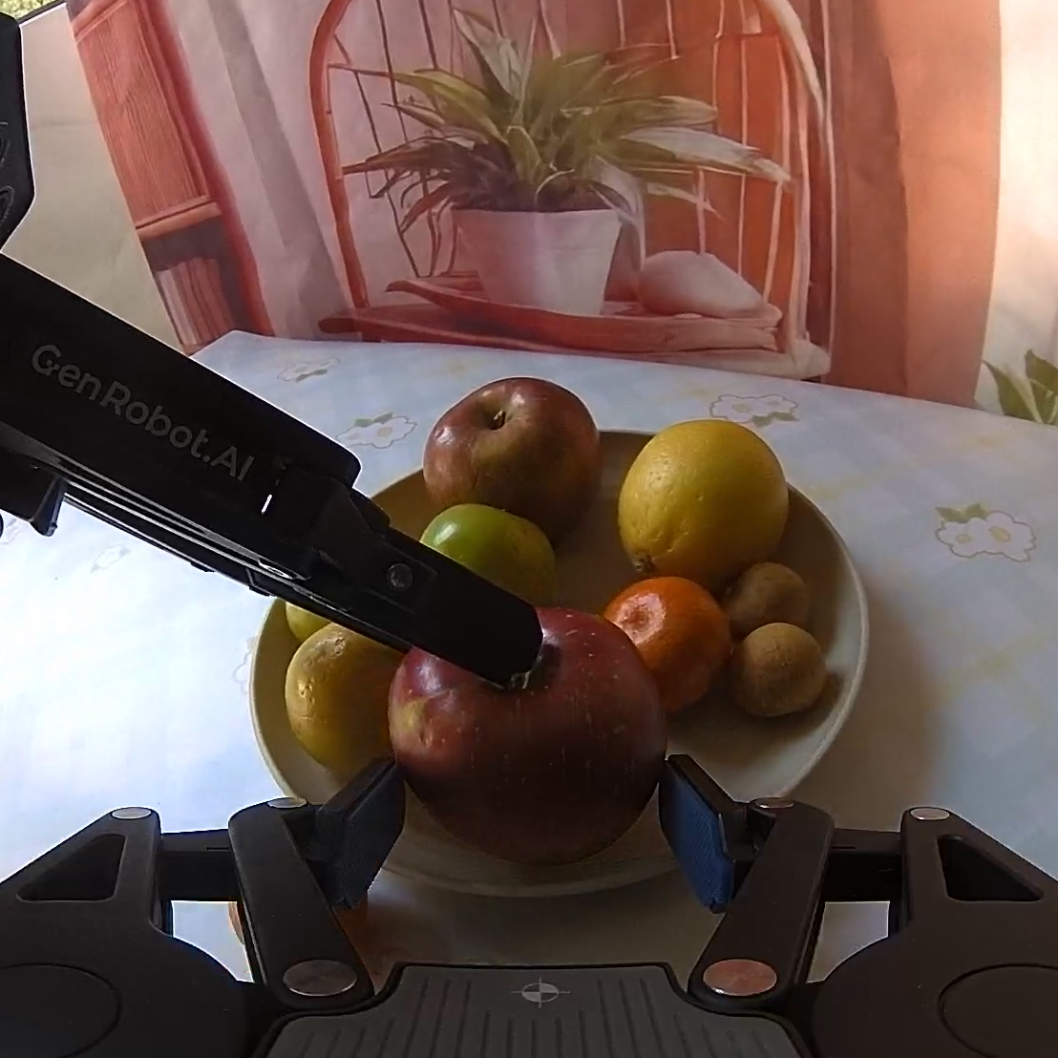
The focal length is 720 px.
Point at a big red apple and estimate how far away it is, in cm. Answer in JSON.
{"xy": [540, 772], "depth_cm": 12.2}
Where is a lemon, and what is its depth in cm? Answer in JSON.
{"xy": [705, 492], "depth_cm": 20.6}
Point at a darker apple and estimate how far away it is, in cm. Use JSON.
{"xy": [518, 444], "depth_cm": 23.4}
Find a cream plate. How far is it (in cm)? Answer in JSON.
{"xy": [752, 754], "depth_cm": 18.8}
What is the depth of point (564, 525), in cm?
25.0
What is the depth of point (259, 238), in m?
0.588
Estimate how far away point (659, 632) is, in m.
0.187
